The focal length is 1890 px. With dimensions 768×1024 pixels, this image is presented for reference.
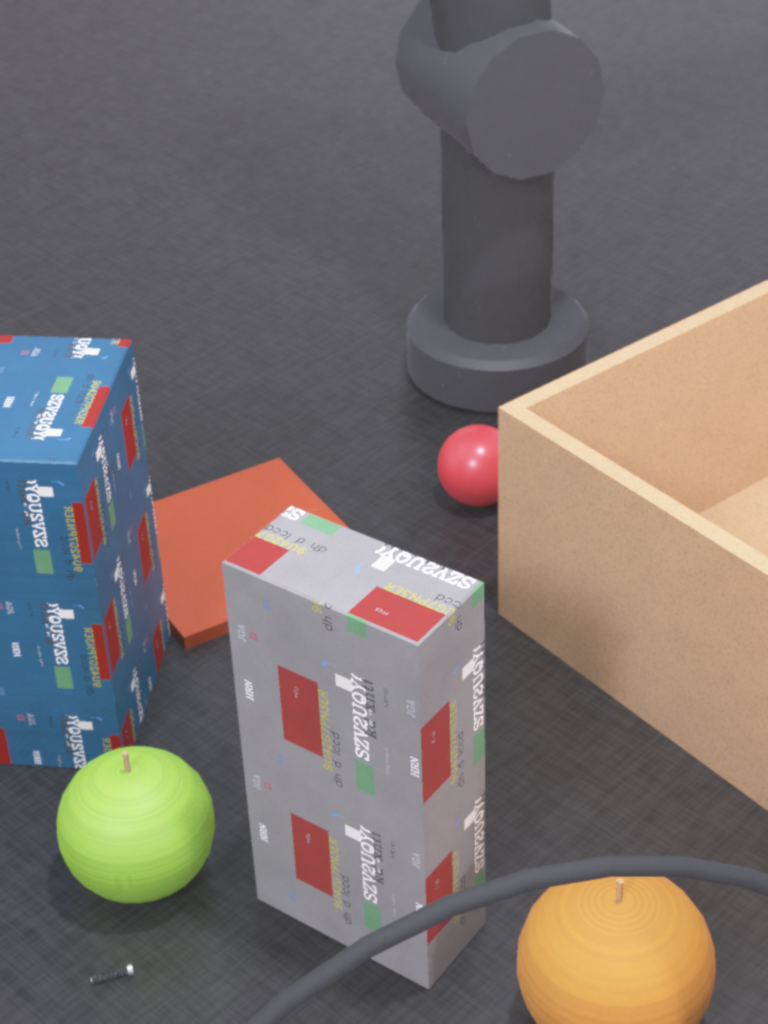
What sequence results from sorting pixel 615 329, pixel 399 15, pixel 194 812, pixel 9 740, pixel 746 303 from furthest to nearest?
1. pixel 399 15
2. pixel 615 329
3. pixel 746 303
4. pixel 9 740
5. pixel 194 812

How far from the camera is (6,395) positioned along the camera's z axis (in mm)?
787

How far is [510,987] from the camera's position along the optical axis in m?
0.737

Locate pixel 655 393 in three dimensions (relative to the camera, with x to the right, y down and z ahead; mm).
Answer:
(131, -57, 909)

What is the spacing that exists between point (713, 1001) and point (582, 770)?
0.135 m

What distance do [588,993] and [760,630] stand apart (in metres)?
0.176

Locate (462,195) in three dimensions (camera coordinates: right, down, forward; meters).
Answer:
(0.042, -0.170, 1.016)

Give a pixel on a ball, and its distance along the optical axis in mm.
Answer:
(471, 465), 969 mm

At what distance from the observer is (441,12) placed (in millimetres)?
961

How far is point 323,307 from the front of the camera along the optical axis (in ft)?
3.847

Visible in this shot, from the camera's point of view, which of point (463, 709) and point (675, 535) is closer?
point (463, 709)

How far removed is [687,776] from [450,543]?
0.201m

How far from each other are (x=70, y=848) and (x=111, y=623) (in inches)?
4.02

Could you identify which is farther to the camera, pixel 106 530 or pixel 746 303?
pixel 746 303

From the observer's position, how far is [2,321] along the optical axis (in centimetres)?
117.2

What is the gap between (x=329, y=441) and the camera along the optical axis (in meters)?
1.052

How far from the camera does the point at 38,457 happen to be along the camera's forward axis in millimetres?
748

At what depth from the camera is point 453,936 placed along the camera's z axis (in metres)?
0.740
